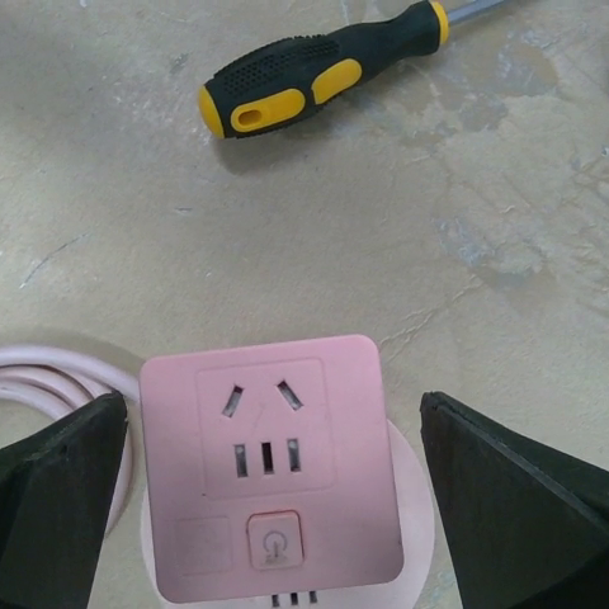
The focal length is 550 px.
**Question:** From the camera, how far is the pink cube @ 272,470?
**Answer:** Approx. 130 millimetres.

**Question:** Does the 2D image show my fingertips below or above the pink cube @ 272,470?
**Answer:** Above.

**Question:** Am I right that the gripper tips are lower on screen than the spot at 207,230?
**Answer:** Yes.

